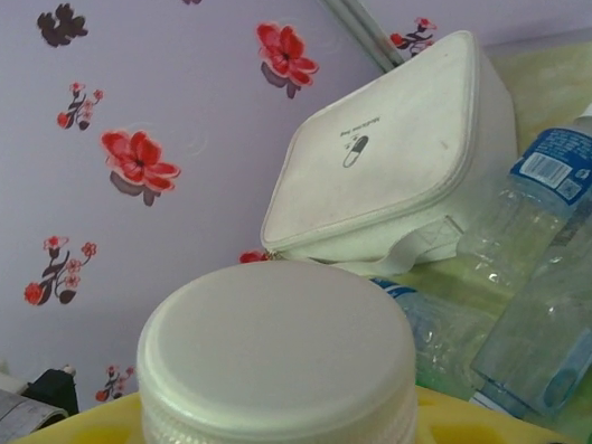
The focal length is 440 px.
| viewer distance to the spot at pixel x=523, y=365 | 11 in. |
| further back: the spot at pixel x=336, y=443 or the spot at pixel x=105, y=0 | The spot at pixel x=105, y=0. |
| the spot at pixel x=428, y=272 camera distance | 17 in. |
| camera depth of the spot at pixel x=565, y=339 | 10 in. |
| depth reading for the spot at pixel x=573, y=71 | 17 in. |
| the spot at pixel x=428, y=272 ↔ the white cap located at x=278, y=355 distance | 15 in. |
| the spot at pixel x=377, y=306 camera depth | 3 in. |
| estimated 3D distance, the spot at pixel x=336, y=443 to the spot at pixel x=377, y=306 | 1 in. |
